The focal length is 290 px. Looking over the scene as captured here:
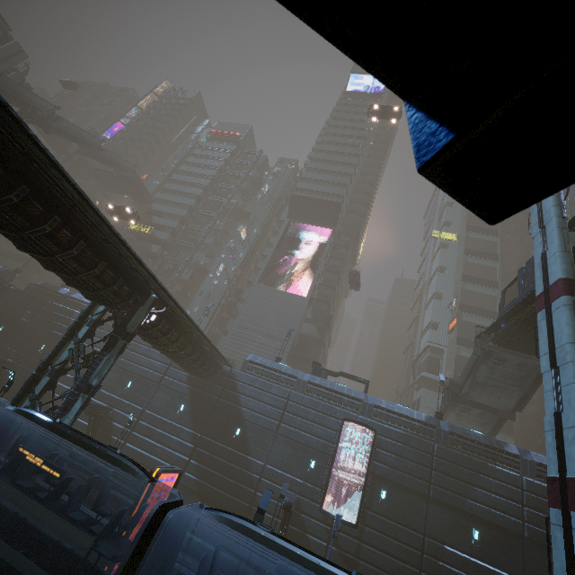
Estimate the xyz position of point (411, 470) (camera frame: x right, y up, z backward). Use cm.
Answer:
(933, -1381, -2172)

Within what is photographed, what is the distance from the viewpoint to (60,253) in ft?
36.6

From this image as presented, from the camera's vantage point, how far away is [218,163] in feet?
201

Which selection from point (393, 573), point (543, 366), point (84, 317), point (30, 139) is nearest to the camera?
point (30, 139)

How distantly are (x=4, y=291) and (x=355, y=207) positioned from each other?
54.8m

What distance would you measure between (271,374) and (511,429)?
35814 millimetres

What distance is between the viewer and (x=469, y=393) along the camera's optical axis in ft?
87.8

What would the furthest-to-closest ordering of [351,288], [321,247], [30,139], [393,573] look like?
[321,247], [351,288], [393,573], [30,139]

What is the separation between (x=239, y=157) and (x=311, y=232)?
2377cm

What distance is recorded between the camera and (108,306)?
14664 mm

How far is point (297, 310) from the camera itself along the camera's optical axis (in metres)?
42.3

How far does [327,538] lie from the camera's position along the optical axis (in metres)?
20.1

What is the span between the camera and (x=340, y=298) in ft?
224

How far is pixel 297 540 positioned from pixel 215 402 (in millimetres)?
11800

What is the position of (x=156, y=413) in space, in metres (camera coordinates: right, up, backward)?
(-11.86, -11.46, -26.09)

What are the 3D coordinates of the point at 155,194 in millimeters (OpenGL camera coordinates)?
(-26339, 18608, -57531)

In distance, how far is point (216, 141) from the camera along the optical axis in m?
66.1

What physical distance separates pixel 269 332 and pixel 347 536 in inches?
962

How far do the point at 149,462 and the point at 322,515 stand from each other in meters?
14.4

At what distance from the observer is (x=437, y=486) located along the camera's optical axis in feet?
69.6

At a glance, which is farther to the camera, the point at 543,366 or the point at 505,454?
the point at 505,454
